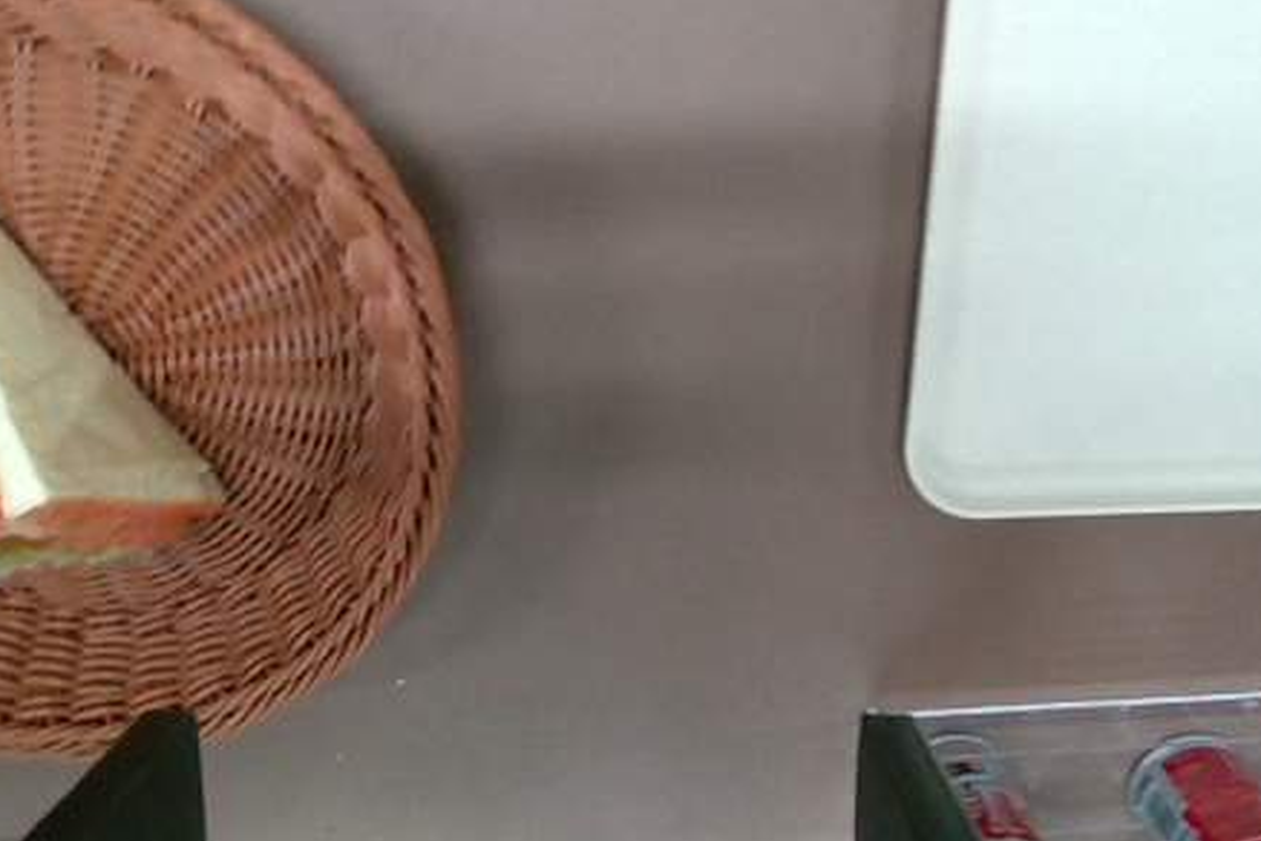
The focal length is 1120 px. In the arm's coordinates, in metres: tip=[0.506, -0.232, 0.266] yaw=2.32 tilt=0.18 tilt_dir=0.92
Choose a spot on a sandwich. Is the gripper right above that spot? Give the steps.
Sandwich: at (7, 416)
Where the gripper would land: (559, 271)
Error right in the picture ≈ -0.159 m
Error up in the picture ≈ -0.014 m
Picture right, in the arm's axes = (cos(yaw), sin(yaw)) = (cos(2.32), sin(2.32)) = (-0.681, 0.732)
Picture up, in the arm's axes = (-sin(yaw), cos(yaw)) = (-0.732, -0.681)
Move = error right × picture right + error up × picture up = -0.159 × (-0.681, 0.732) + (-0.014) × (-0.732, -0.681) = (0.119, -0.107) m
Goal = tip + move = (0.506, -0.232) + (0.119, -0.107) = (0.625, -0.339) m
Length of the move = √(0.119² + (-0.107)²) = 0.160 m
Lined up (within 0.02 m)? 0.160 ≥ 0.02, so no
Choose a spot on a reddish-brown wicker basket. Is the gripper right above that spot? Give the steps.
Reddish-brown wicker basket: at (367, 286)
Where the gripper would land: (559, 271)
Error right in the picture ≈ -0.067 m
Error up in the picture ≈ 0.003 m
Picture right, in the arm's axes = (cos(yaw), sin(yaw)) = (cos(2.32), sin(2.32)) = (-0.681, 0.732)
Picture up, in the arm's axes = (-sin(yaw), cos(yaw)) = (-0.732, -0.681)
Move = error right × picture right + error up × picture up = -0.067 × (-0.681, 0.732) + 0.003 × (-0.732, -0.681) = (0.043, -0.051) m
Goal = tip + move = (0.506, -0.232) + (0.043, -0.051) = (0.549, -0.283) m
Length of the move = √(0.043² + (-0.051)²) = 0.067 m
Lined up (within 0.02 m)? 0.067 ≥ 0.02, so no
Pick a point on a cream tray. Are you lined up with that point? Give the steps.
Cream tray: at (1250, 128)
Where the gripper would land: (559, 271)
Error right in the picture ≈ 0.249 m
Error up in the picture ≈ 0.049 m
Picture right, in the arm's axes = (cos(yaw), sin(yaw)) = (cos(2.32), sin(2.32)) = (-0.681, 0.732)
Picture up, in the arm's axes = (-sin(yaw), cos(yaw)) = (-0.732, -0.681)
Move = error right × picture right + error up × picture up = 0.249 × (-0.681, 0.732) + 0.049 × (-0.732, -0.681) = (-0.205, 0.149) m
Goal = tip + move = (0.506, -0.232) + (-0.205, 0.149) = (0.301, -0.083) m
Length of the move = √((-0.205)² + 0.149²) = 0.253 m
Lined up (within 0.02 m)? 0.253 ≥ 0.02, so no
